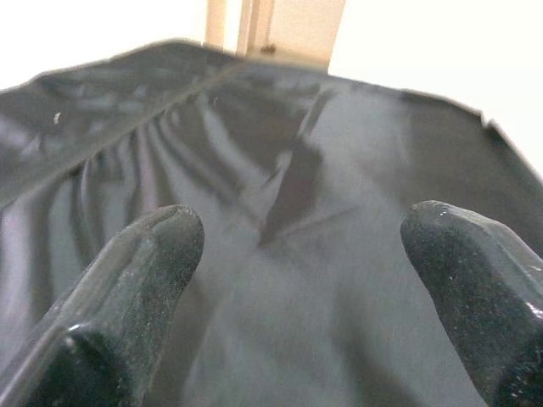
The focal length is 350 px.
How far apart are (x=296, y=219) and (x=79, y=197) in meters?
0.132

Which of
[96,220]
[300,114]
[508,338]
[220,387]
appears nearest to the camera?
[508,338]

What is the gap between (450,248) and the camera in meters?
0.079

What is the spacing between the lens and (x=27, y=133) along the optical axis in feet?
0.797

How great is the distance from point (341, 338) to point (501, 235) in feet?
0.329

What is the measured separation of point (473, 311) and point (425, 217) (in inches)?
1.11

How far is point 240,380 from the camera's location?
0.435 feet

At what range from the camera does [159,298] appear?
0.233 ft

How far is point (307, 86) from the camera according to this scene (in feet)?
1.430

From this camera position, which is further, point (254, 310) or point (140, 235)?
point (254, 310)

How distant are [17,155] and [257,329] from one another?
196 millimetres

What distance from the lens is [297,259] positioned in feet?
0.619

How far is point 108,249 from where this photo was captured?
0.222 ft

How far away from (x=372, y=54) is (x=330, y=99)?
0.708 feet

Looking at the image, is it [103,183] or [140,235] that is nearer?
[140,235]

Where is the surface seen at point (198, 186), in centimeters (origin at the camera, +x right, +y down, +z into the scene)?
(-5.3, -1.0, 23.2)

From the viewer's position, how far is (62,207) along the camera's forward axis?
0.622ft

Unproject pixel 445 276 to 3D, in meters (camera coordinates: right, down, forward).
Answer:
(0.040, 0.018, 0.080)

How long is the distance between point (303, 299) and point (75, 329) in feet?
0.410

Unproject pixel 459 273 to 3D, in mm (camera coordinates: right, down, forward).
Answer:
(40, 16, 75)

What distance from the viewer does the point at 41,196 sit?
7.45 inches

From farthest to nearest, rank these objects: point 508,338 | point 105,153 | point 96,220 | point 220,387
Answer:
point 105,153 → point 96,220 → point 220,387 → point 508,338
